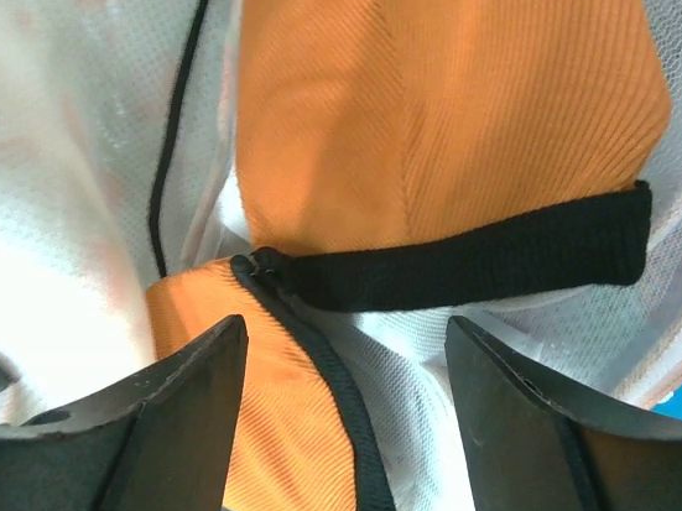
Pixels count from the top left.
Determine whether the spot at pixel column 204, row 381 is positioned farther from the camera than the spot at pixel column 58, row 236. Return a boolean.

false

distance from camera to the spot at pixel column 38, row 343? Report lengths in mm. Digits only.

159

Need depth of the spot at pixel column 562, row 82 from the camera. Report lengths in mm. Digits only.

115

the depth at the spot at pixel column 420, row 330? Report lengths in mm. Digits only.

154

From this vantage point, how far off is the spot at pixel column 302, row 202? Report lengths in mm. Digits only.

164

Distance of the spot at pixel column 484, row 217 from the lens? Report lengths in mm. Digits only.

132

What is the Euclidean distance between the spot at pixel column 420, row 330 and the spot at pixel column 302, row 202? Report lengths in mm. Digits only.

58

